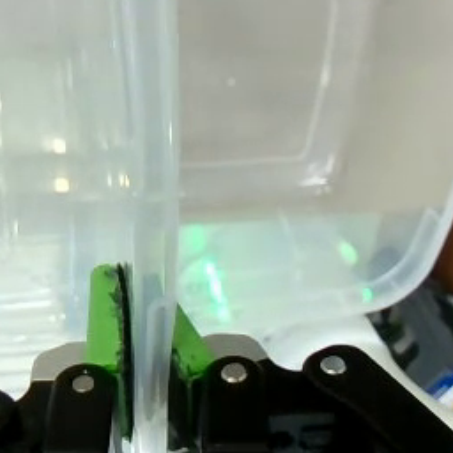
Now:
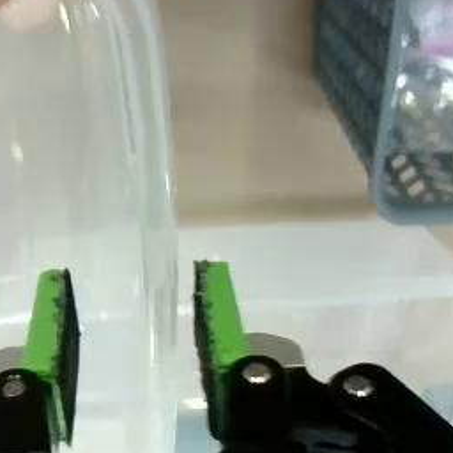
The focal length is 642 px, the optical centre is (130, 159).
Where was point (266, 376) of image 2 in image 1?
on the gripper
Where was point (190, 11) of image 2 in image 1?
out of view
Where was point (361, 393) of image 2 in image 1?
on the gripper
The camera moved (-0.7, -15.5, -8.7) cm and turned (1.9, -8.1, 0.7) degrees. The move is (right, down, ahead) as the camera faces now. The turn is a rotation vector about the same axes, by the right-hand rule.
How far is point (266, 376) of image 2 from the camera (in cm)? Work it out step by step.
Same point in image 1: it moves with the camera, so can't triangulate
Depth ≈ 10.4 cm
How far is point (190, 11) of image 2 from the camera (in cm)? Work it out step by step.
Same point in image 1: out of view, so can't triangulate
Depth ≈ 35.3 cm
